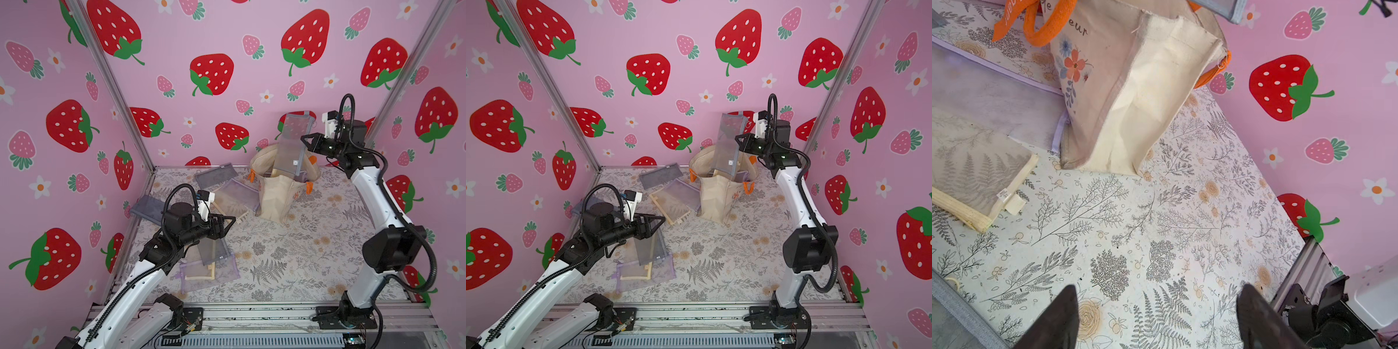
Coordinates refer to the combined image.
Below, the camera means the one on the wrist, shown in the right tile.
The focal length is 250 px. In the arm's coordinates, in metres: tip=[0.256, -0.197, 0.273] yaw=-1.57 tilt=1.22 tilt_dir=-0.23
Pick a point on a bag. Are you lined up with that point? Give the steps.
Bag: pixel (1123, 94)
Going straight down, the gripper lands at: (1032, 344)
Error right in the image: about 0.009 m
Error up in the image: about 0.233 m
Image right, in the arm's axes = (cos(yaw), sin(yaw)) = (cos(-1.57), sin(-1.57)) = (0.001, -1.000)
Image up, in the arm's axes = (-sin(yaw), cos(yaw)) = (1.000, 0.001)
Move = error right * image right + error up * image up = 0.009 * (0.001, -1.000) + 0.233 * (1.000, 0.001) = (0.233, -0.009) m
Target = tip + move = (0.256, -0.197) + (0.233, -0.009) = (0.489, -0.206) m
Length of the move = sqrt(0.233^2 + (-0.009)^2) = 0.233 m
Lined up (within 0.02 m)? 0.233 >= 0.02, so no
